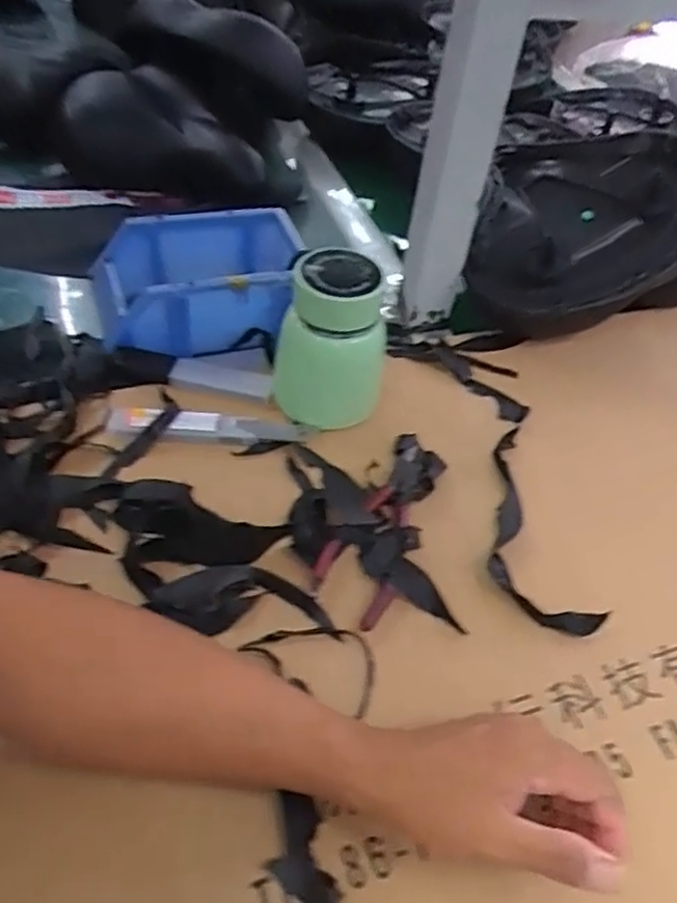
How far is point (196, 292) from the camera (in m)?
0.586
